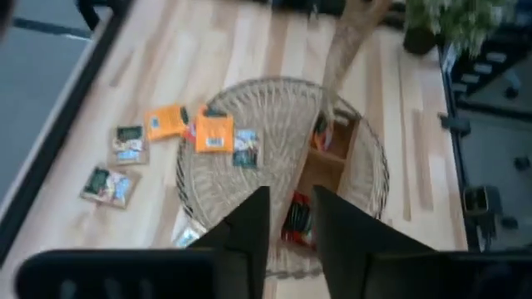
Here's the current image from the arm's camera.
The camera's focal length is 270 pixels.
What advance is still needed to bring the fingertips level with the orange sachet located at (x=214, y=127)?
37.5 cm

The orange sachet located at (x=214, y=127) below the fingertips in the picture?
no

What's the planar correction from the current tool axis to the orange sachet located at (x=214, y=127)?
10.7 cm left / 6.9 cm down

